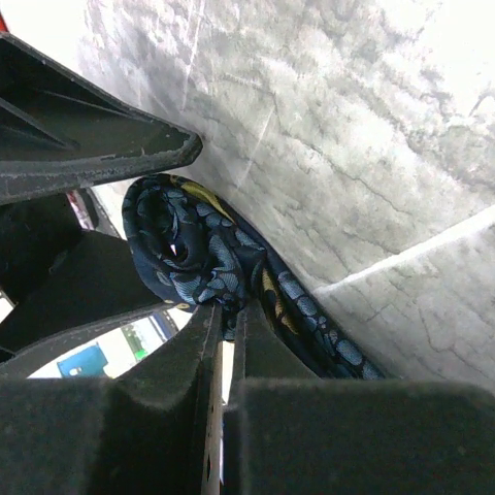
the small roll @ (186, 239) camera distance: 15 cm
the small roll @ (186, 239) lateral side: left
